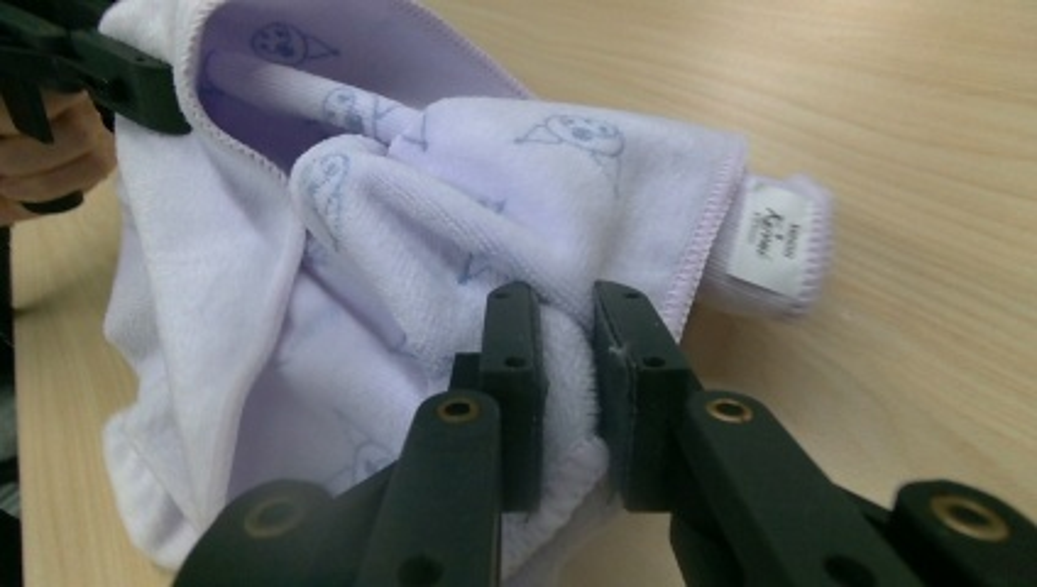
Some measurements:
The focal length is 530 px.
required jaw opening for the sewn label seen at (769,258): 0.7 inches
3D distance between the sewn label seen at (769,258) and the cloth seen at (372,189): 4.0 inches
estimated depth of the cloth seen at (372,189): 4.8 inches
